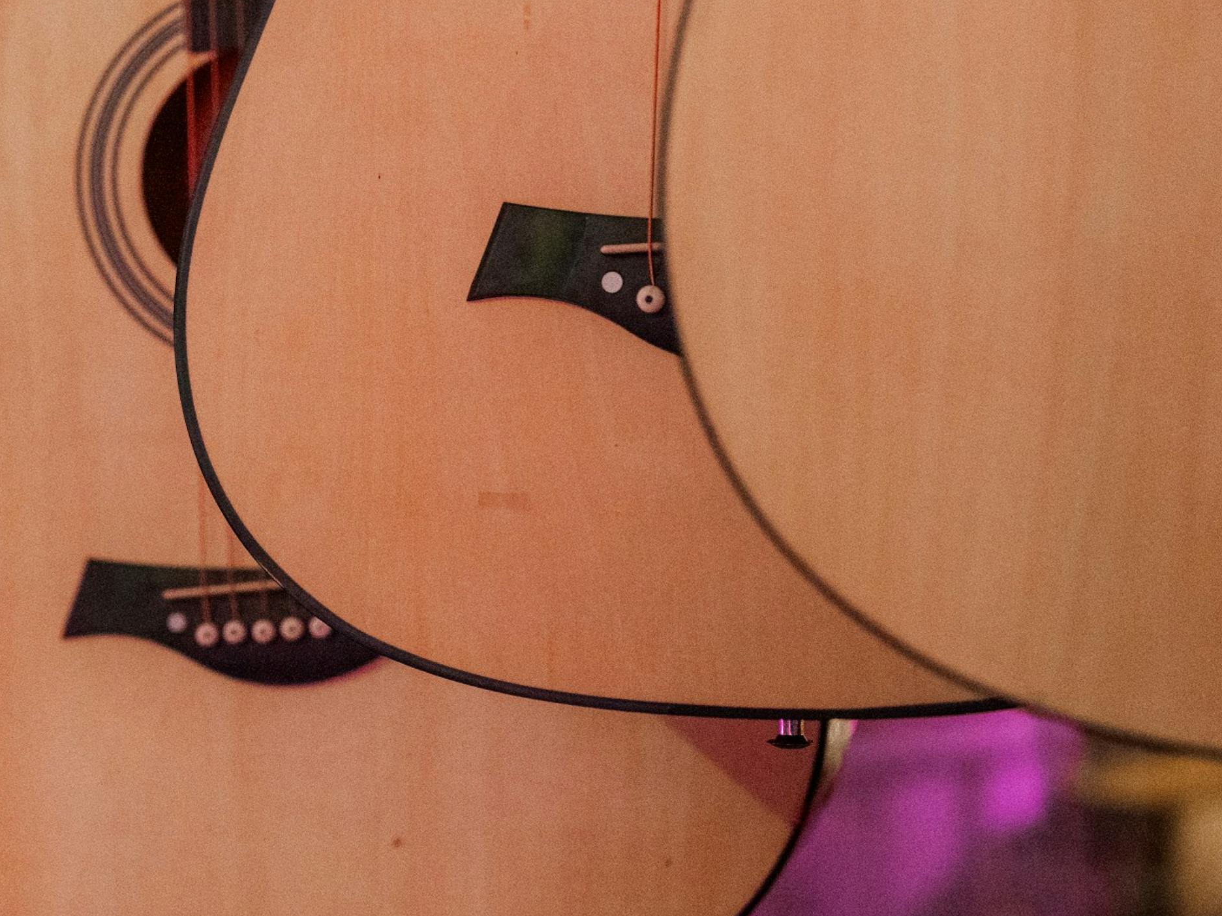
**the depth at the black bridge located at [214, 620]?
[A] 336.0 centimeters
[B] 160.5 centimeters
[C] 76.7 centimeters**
C

